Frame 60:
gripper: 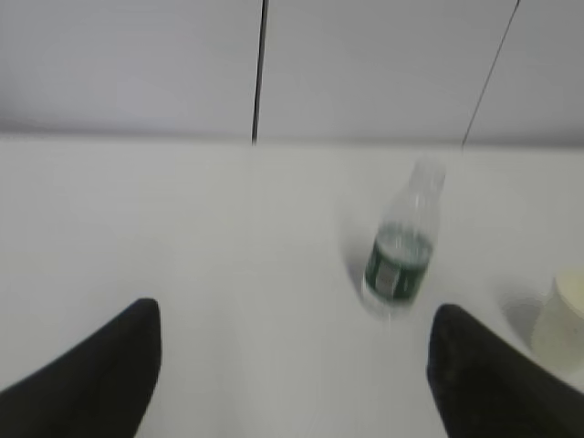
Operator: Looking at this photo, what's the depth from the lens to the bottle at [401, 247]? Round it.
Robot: Around 42 cm.
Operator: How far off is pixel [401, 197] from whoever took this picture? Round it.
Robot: Around 42 cm.
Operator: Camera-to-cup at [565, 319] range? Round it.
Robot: Around 40 cm.
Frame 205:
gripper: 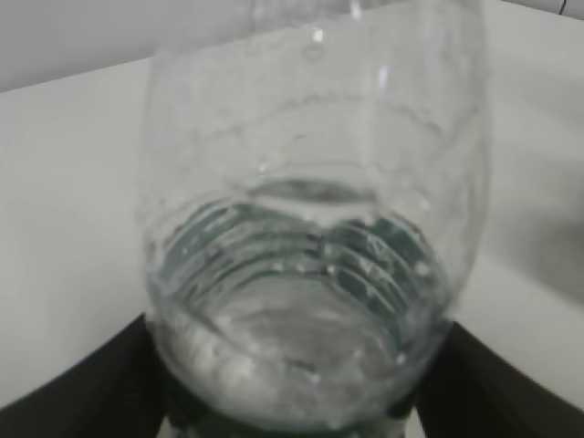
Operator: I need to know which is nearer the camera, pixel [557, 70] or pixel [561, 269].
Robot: Pixel [561, 269].
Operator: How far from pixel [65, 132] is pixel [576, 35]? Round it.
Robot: Around 57 cm.
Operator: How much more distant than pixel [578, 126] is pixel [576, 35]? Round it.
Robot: Around 21 cm.
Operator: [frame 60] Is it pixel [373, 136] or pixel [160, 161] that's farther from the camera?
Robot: Pixel [373, 136].
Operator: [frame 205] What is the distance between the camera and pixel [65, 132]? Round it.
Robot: Around 30 cm.
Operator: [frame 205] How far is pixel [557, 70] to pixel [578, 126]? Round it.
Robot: Around 13 cm.
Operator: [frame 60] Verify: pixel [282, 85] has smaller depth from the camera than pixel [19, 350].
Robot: No.
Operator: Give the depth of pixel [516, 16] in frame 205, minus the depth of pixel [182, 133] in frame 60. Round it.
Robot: -14 cm.
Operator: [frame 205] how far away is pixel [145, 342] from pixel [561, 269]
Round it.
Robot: Around 19 cm.
